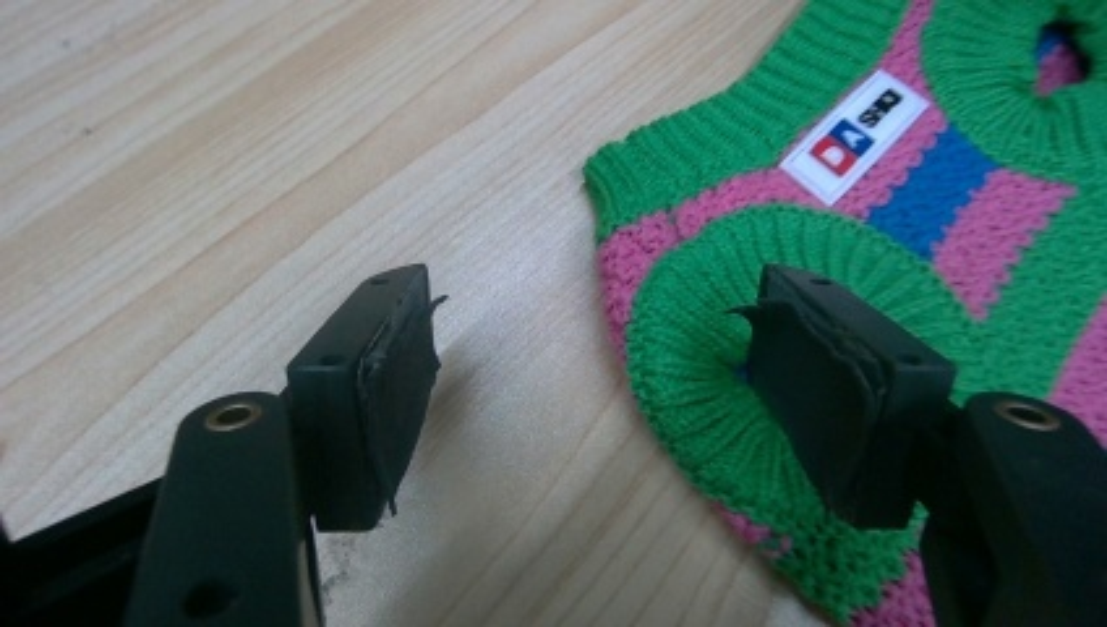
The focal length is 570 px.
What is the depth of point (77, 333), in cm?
11.4
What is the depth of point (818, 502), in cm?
8.9
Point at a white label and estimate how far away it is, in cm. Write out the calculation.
Position in the image: (852, 137)
Opposite edges: (833, 112), (879, 159)
Size in pixels = sqrt((879 - 833)**2 + (159 - 112)**2) = 66 px
Actual size ~ 1.5 cm
Depth = focal length * actual size / size in pixels = 570 * 1.5 / 66 = 13.0 cm
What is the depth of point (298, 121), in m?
0.135
